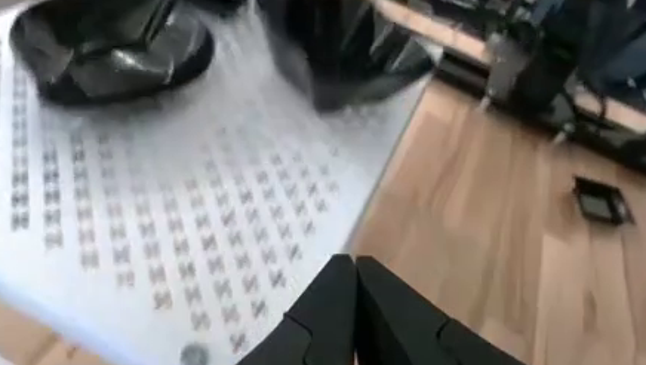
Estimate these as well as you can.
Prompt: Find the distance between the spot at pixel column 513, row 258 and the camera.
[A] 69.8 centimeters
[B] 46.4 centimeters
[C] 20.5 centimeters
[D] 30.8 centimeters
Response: B

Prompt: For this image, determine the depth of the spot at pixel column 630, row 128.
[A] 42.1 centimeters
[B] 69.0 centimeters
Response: B

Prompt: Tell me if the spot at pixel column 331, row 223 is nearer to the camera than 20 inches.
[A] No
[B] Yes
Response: B

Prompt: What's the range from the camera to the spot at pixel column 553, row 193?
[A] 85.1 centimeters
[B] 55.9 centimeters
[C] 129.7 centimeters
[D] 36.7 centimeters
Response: B

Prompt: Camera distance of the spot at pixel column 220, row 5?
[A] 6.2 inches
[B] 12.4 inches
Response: B

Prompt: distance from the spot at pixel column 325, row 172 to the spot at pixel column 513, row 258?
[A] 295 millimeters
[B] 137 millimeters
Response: A

